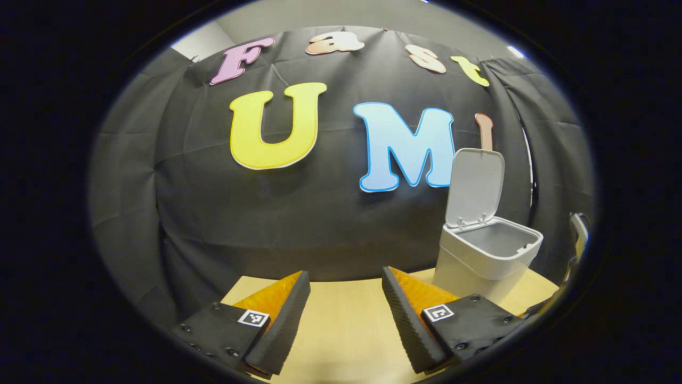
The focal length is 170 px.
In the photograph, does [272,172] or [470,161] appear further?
[272,172]

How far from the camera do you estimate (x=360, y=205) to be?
494 mm

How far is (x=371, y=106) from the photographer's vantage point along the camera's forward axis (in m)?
0.444

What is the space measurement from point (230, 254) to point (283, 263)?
22.0 centimetres

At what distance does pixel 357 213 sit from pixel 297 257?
0.260 metres

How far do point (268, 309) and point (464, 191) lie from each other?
0.448 meters

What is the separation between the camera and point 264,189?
1.570ft

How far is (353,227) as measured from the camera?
19.89 inches

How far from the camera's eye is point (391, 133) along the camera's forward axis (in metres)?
0.456

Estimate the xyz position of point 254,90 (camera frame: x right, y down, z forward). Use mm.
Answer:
(-292, -412, 415)

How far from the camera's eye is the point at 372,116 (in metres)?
0.449

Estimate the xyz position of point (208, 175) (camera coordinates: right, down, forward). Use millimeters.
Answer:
(-464, -87, 459)

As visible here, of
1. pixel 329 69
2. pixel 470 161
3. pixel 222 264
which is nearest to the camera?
pixel 470 161

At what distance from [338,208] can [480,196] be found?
0.417 metres

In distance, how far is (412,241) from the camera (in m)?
0.506

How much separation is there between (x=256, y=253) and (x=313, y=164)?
398 mm

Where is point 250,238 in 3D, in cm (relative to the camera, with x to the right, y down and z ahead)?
(-30.6, 15.5, 50.3)

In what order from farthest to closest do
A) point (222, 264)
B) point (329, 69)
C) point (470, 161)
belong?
point (222, 264) > point (329, 69) > point (470, 161)

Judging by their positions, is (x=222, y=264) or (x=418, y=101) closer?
(x=418, y=101)

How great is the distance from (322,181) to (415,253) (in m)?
0.413

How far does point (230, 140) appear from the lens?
17.31 inches

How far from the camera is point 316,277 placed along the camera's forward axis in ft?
1.754
